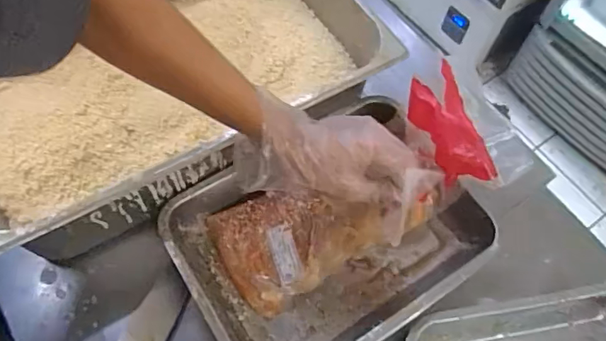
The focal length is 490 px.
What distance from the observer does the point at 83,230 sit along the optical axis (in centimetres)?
62.3

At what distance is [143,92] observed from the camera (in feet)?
2.375

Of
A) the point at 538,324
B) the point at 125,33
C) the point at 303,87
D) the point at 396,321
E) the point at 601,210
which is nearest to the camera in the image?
the point at 125,33

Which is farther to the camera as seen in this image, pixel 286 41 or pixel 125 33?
pixel 286 41

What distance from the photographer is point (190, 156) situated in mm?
536

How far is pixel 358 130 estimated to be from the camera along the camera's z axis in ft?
1.539

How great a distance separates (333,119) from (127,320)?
0.350 metres

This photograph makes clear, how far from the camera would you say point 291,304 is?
596mm

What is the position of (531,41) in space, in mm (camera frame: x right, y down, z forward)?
(802, -454, 1732)

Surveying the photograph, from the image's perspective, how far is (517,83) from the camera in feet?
6.200

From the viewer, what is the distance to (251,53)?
73.5 centimetres

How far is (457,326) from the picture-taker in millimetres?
600

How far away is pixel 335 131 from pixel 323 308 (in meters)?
0.248

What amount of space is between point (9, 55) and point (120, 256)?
34.9cm

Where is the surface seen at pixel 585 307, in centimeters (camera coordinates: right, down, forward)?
(34.8, 16.9, 60.8)

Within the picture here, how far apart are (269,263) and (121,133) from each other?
284mm

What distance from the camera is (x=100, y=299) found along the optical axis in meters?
0.605

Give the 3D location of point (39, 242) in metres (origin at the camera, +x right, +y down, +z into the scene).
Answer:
(-0.328, 0.090, 0.614)

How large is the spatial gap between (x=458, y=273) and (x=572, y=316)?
0.552ft

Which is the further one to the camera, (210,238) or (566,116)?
(566,116)

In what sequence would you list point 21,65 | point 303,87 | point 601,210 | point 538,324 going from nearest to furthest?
1. point 21,65
2. point 538,324
3. point 303,87
4. point 601,210

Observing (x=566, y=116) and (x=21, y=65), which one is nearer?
(x=21, y=65)

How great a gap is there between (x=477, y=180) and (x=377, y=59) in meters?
0.192
